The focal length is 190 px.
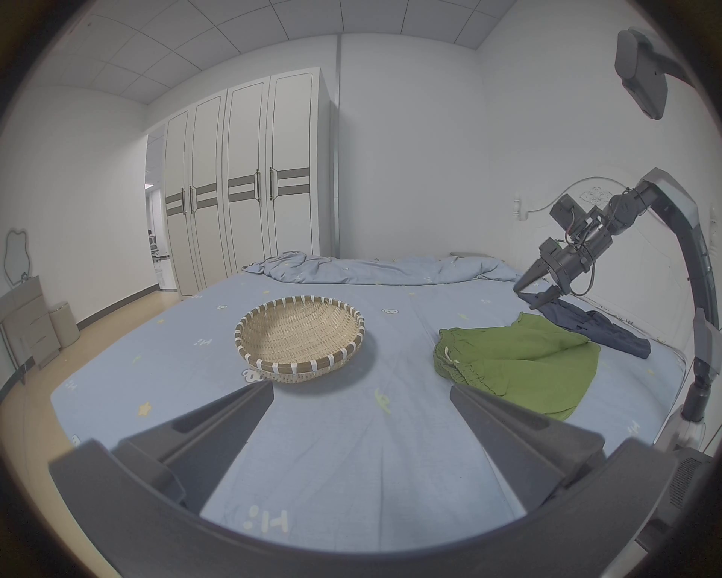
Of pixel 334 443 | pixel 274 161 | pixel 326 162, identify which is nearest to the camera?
pixel 334 443

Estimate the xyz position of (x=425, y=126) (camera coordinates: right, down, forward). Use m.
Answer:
(0.610, -1.543, 1.467)

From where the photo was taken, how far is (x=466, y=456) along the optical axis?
18.9 cm

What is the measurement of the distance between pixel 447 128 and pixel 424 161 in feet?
1.449

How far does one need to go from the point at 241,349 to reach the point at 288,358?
121 millimetres

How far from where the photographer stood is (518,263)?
1255 millimetres

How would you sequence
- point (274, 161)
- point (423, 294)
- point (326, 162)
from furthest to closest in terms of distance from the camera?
point (326, 162) > point (274, 161) > point (423, 294)

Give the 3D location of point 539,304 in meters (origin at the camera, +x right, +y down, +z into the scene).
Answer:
(0.732, 0.063, 0.627)

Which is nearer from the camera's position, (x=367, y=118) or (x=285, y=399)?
(x=285, y=399)

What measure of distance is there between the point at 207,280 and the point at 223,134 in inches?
49.38

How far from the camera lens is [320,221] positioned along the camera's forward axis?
4.513 feet

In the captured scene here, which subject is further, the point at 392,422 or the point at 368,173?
the point at 368,173

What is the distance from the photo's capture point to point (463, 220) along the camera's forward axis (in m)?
1.770

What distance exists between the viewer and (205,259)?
1430 millimetres

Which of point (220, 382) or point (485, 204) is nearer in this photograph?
point (220, 382)

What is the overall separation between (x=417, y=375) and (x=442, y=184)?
74.25 inches

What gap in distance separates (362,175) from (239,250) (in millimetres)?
1272

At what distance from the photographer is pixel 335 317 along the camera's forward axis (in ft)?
1.664

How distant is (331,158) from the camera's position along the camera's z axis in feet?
5.218

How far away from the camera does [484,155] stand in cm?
152.8

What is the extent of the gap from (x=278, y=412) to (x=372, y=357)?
0.215 m

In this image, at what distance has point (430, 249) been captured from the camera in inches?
73.66

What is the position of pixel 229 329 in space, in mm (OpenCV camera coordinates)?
(-381, 116, 492)
